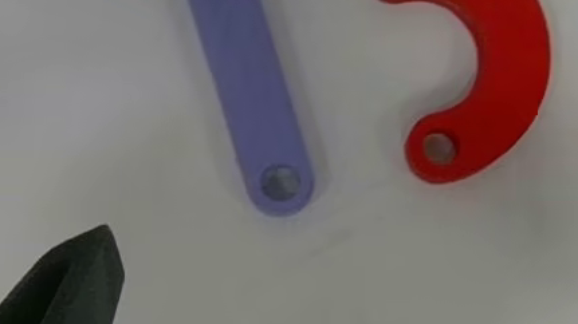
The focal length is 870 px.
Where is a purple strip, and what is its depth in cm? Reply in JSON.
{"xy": [238, 51], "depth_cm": 22.1}
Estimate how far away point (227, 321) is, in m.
0.228
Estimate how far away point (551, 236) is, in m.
0.238
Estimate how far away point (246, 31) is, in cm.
22.1
